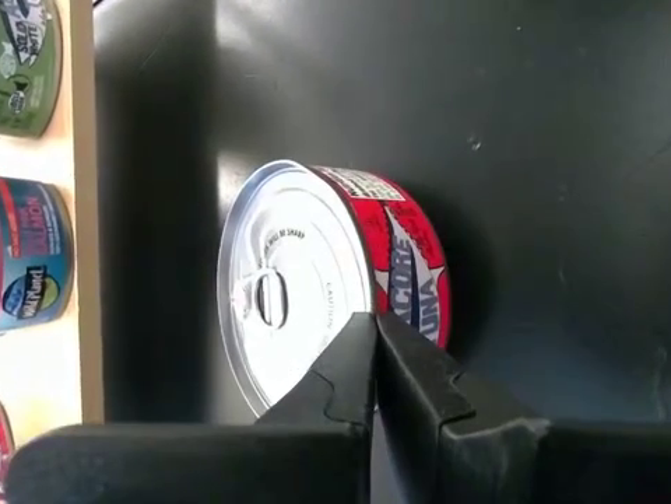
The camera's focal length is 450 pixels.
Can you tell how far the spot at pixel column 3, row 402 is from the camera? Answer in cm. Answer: 31.4 centimetres
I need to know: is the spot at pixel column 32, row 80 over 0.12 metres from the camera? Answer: yes
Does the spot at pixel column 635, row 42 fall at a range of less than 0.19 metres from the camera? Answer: yes
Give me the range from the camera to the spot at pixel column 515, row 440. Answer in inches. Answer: 1.7 inches
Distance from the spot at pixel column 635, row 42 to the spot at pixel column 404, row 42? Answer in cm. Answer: 7.0 centimetres
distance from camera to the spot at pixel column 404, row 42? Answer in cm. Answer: 15.8 centimetres
